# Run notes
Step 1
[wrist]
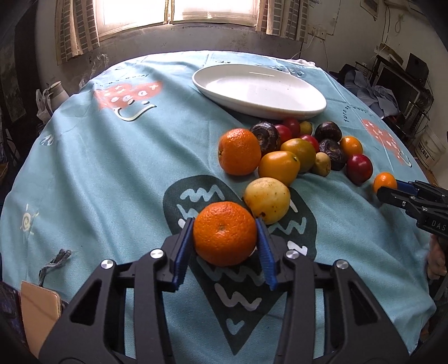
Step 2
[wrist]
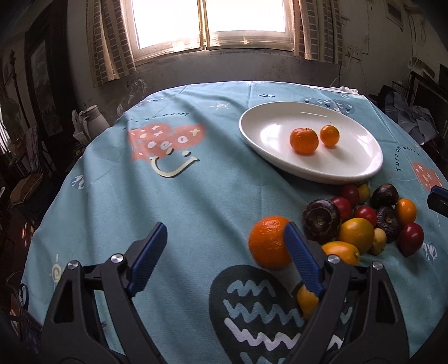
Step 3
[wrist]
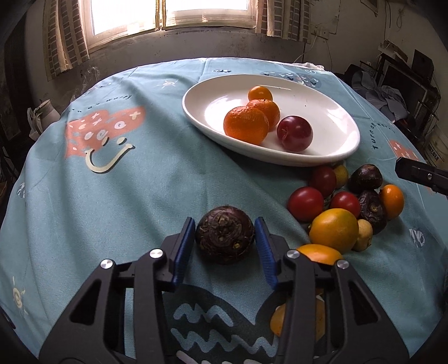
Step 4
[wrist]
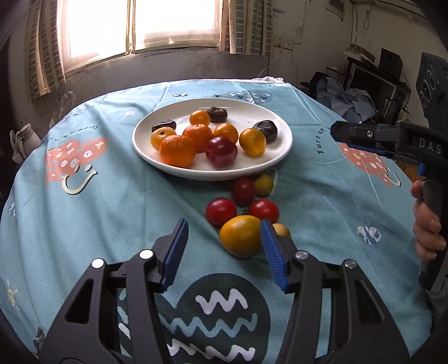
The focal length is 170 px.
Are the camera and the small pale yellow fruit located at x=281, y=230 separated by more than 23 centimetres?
No.
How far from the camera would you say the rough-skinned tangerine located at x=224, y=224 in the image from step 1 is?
About 10.4 centimetres.
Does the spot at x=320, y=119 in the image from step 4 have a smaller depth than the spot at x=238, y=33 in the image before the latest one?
Yes.
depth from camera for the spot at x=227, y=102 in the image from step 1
About 21.8 centimetres.
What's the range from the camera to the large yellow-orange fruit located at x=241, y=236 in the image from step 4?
About 13.7 centimetres.
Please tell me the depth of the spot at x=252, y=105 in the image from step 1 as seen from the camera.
About 20.3 centimetres.
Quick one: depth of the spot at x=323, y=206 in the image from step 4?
About 19.3 centimetres.
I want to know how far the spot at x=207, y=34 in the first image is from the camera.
About 79.3 centimetres.
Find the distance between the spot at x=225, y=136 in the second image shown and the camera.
About 26.3 centimetres.
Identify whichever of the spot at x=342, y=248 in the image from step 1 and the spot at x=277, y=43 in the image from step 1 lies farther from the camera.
The spot at x=277, y=43 in the image from step 1.
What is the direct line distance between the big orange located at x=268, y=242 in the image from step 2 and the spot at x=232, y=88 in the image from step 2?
About 53.9 centimetres.
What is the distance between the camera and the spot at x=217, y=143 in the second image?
About 26.6 centimetres.
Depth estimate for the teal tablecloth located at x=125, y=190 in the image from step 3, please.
About 14.5 centimetres.
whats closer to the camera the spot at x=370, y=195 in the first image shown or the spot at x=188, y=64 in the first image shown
The spot at x=370, y=195 in the first image shown.
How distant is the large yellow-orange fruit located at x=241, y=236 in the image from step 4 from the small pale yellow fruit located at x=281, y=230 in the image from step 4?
About 4.1 centimetres.
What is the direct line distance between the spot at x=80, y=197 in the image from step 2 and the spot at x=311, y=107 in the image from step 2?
About 48.6 centimetres.
